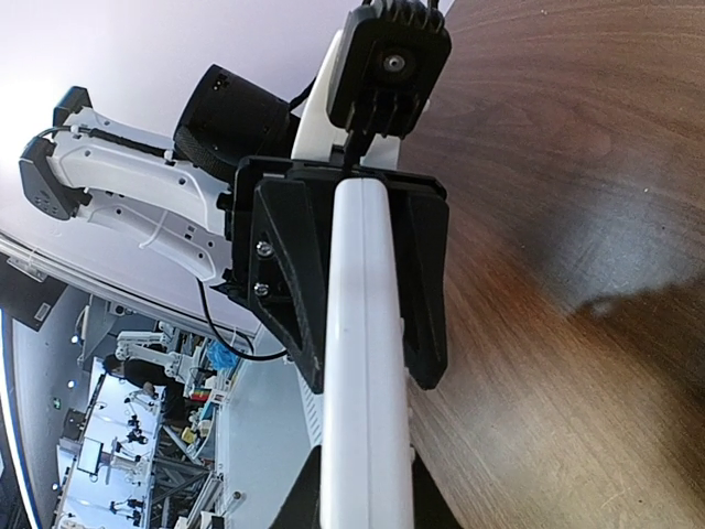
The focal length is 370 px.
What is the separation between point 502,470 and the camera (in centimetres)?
18.8

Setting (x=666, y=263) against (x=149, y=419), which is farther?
(x=149, y=419)

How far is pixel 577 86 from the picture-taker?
23.6cm

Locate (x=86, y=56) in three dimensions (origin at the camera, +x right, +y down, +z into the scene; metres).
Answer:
(-0.477, -0.361, 0.467)

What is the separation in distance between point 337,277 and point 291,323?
6.7 cm

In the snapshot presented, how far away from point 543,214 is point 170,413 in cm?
403.8

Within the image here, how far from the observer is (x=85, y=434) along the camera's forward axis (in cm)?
274.6

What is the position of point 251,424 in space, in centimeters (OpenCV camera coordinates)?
(-18.9, 29.0, 60.7)

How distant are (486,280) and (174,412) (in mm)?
3976

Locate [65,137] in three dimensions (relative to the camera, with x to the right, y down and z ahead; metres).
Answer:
(-0.251, -0.107, 0.241)

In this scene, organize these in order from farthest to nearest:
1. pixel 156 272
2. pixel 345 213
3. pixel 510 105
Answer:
pixel 156 272
pixel 510 105
pixel 345 213

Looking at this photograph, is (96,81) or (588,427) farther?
(96,81)

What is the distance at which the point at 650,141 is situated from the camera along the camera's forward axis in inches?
6.71

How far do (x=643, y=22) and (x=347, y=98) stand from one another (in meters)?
0.258

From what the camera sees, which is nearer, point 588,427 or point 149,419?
point 588,427

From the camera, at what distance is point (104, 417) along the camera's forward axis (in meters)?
3.003

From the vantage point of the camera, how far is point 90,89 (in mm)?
494

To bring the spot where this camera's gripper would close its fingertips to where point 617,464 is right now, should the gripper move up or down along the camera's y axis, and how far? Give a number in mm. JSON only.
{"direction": "down", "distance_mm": 43}

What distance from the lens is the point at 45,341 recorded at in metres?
3.153

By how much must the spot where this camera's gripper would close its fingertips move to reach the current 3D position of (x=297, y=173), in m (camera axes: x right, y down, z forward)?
(-0.026, -0.091, 0.058)

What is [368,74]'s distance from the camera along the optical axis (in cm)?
11.9

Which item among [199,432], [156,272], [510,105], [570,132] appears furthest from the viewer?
[199,432]

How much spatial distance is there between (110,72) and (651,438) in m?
0.792

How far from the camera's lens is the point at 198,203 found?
0.900 ft

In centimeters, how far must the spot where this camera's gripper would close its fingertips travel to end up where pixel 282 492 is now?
41.3

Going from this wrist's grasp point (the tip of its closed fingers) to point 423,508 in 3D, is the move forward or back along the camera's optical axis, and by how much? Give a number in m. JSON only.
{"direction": "back", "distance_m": 0.032}

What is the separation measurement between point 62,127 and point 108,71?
1.222 feet
